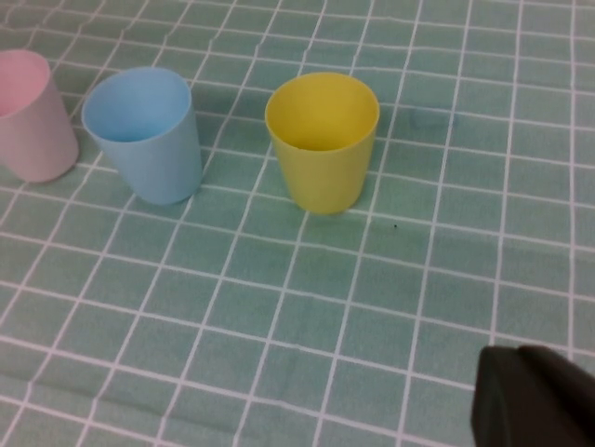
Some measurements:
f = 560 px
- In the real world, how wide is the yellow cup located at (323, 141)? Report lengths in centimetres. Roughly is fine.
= 7
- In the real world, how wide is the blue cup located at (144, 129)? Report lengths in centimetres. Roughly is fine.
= 7
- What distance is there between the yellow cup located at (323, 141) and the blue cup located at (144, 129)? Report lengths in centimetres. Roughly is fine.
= 14
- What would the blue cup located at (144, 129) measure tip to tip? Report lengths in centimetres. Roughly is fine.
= 10
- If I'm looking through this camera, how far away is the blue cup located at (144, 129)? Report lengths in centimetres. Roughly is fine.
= 45
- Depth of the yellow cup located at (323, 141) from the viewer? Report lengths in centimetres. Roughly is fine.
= 45
